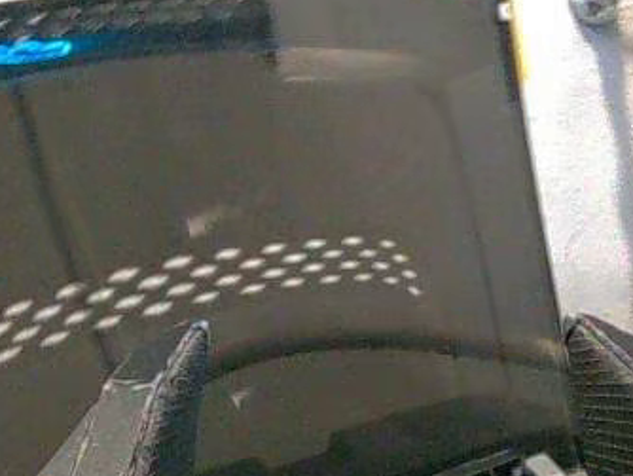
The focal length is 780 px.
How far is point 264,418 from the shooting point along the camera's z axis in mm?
391

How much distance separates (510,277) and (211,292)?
0.565ft

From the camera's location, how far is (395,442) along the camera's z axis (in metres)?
0.42

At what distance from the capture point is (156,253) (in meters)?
0.35

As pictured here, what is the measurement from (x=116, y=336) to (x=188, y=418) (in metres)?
0.27

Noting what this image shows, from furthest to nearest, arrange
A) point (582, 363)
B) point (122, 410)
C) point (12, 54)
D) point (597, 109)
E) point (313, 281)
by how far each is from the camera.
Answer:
point (597, 109) > point (313, 281) > point (12, 54) > point (582, 363) > point (122, 410)

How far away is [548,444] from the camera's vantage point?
451 millimetres

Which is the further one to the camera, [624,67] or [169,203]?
[624,67]

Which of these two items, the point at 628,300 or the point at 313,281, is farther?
the point at 628,300

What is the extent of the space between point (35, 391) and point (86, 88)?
13.6cm

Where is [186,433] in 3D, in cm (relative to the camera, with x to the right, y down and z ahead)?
(-1.6, 2.4, 9.6)

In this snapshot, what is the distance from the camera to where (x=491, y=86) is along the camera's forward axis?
1.372 ft

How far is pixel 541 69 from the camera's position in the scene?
0.67m

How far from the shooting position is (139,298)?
353 millimetres

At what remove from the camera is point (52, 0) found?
325 mm

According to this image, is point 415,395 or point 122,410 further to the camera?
point 415,395

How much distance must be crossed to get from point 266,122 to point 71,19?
0.10 m

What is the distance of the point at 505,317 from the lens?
43.7cm

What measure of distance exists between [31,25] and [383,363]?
0.24m

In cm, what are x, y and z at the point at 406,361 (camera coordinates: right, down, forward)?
(4.8, 6.7, 41.9)

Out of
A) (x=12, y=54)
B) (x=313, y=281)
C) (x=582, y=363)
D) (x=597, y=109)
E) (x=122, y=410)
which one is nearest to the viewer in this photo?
(x=122, y=410)

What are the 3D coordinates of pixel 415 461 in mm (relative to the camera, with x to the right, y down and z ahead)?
(54, 123, 425)

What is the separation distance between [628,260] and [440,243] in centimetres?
37.4
